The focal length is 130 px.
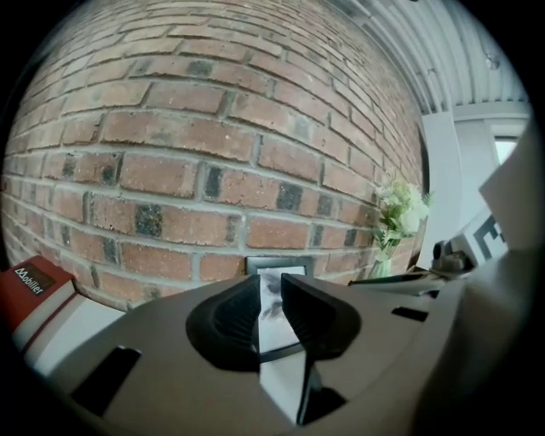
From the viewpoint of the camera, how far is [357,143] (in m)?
0.240

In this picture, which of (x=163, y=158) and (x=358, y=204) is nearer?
(x=163, y=158)

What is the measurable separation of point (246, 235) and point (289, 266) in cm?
8.1

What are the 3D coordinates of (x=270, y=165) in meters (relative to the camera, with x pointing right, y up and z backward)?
(0.000, 0.069, -0.175)

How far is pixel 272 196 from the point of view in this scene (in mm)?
183

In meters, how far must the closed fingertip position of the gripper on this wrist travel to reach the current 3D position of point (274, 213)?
0.095

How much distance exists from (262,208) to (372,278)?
0.347 meters

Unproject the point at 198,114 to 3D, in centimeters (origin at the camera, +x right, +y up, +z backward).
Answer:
(-9.3, 13.0, -12.9)

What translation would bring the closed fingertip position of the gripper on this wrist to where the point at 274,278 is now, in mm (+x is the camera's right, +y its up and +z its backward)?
(-2, -38, -62)

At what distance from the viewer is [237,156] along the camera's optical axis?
0.157 m

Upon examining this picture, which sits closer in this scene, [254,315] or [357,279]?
[254,315]

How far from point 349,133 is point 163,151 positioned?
1.107 ft

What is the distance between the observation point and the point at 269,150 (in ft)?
0.562

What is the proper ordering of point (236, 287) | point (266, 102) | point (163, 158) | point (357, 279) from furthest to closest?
point (357, 279), point (266, 102), point (163, 158), point (236, 287)

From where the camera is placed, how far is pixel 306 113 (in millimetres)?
184

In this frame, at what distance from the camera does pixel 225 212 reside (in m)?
0.162

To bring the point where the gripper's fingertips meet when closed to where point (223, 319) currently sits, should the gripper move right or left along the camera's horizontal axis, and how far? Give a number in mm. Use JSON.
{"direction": "left", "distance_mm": 34}

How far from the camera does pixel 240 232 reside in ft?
0.567

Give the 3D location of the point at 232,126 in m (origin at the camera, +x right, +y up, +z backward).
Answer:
(-0.051, 0.117, -0.147)

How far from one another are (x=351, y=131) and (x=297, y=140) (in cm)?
15.9

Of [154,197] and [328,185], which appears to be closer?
[154,197]

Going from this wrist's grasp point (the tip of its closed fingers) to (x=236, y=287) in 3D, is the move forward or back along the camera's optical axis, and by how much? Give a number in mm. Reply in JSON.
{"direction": "back", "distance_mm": 29}

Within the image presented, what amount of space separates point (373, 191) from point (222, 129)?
0.364 metres

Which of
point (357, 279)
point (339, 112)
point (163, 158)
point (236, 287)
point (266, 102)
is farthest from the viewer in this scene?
point (357, 279)

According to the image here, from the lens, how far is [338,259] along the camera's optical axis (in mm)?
258

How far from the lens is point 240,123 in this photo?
0.151m

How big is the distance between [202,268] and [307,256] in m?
0.164
